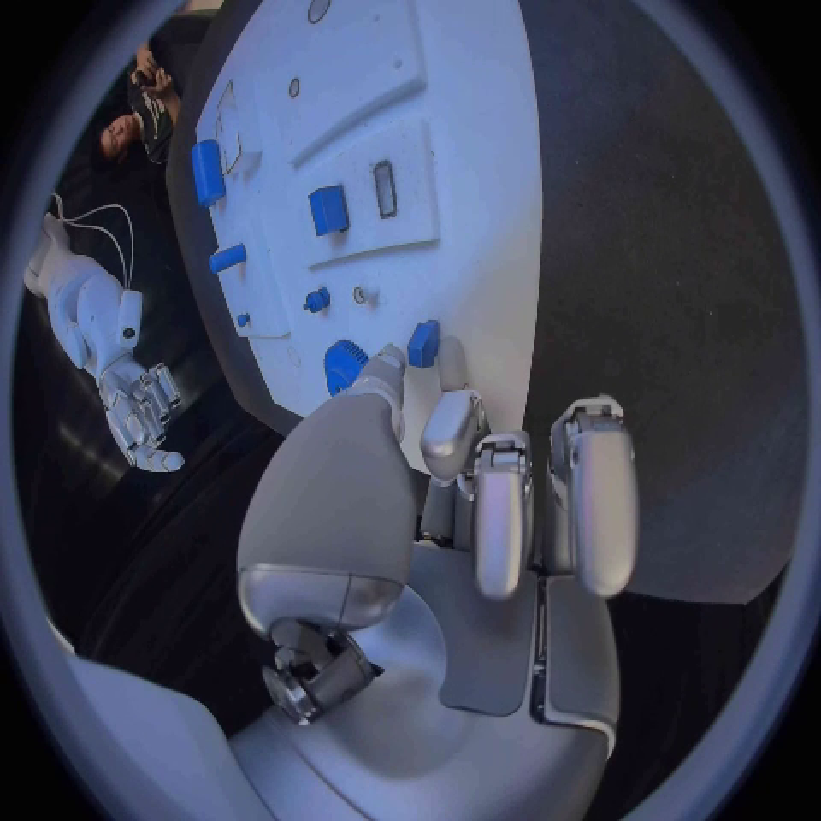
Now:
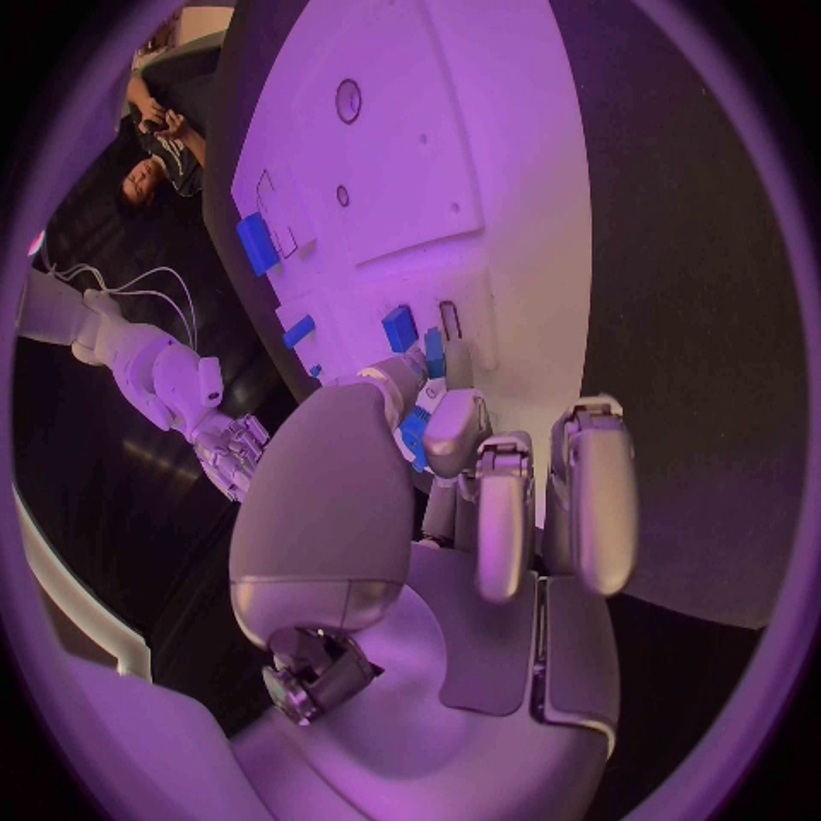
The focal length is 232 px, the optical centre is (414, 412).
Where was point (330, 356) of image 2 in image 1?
[260, 297]
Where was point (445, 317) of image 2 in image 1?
[379, 183]
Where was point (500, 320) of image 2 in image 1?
[441, 180]
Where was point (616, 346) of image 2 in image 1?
[578, 192]
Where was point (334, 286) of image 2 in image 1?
[271, 201]
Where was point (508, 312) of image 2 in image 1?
[450, 167]
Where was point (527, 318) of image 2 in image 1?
[472, 171]
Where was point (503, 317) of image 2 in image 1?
[444, 175]
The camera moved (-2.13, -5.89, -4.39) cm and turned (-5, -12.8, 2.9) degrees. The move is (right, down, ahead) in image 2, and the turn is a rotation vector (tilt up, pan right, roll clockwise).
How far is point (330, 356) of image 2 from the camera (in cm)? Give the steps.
In image 1: (260, 297)
Lens distortion: too large to triangulate
Estimated depth ≈ 27.5 cm
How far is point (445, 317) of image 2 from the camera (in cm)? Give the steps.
In image 1: (379, 183)
Lens distortion: too large to triangulate
Estimated depth ≈ 13.9 cm
